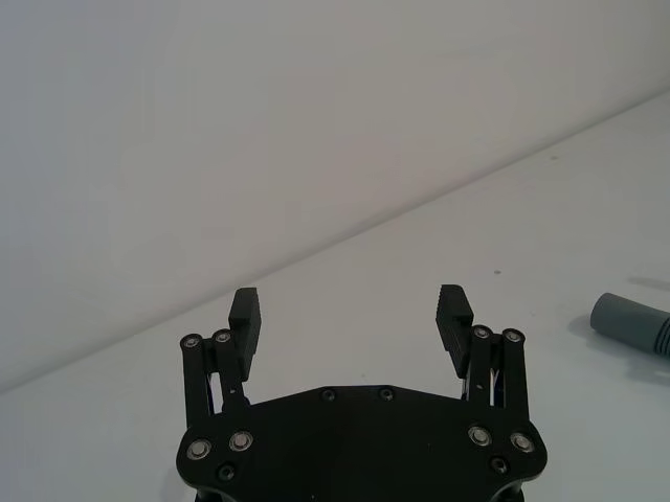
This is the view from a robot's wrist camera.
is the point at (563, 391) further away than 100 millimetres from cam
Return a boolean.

true

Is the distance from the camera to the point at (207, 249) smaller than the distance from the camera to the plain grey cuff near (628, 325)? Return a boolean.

false

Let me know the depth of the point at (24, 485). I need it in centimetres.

27.4 centimetres

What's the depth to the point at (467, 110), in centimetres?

51.8 centimetres

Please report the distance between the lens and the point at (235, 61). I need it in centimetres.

35.7 centimetres

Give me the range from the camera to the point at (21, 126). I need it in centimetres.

30.3 centimetres

